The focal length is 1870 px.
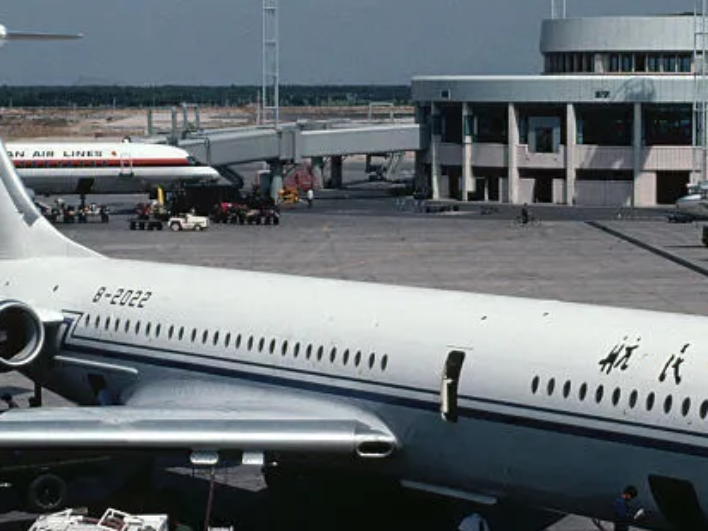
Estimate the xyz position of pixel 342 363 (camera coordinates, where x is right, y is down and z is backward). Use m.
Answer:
(-0.18, 1.57, -30.04)

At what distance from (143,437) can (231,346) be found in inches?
153

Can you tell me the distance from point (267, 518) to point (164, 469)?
15.3ft

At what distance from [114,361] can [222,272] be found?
2.60 metres

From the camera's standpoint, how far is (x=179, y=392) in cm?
3340

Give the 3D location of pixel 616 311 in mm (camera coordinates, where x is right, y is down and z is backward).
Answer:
(3975, 700, -28227)

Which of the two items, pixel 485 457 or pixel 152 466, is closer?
pixel 485 457

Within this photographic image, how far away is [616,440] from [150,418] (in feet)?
27.7

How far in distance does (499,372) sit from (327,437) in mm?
3209

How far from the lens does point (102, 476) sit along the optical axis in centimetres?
3552

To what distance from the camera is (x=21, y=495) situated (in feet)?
112

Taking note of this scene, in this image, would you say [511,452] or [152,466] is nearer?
[511,452]

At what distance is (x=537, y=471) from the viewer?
26.3 meters

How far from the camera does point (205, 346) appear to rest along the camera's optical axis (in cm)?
3303

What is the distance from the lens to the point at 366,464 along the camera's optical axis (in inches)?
1159

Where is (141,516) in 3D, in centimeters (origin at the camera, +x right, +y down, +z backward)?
(-313, 372, -2789)

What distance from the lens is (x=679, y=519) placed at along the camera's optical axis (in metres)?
24.0

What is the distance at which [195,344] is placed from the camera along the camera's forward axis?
1308 inches

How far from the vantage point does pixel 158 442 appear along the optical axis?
28914 mm

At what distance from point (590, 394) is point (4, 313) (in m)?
14.1
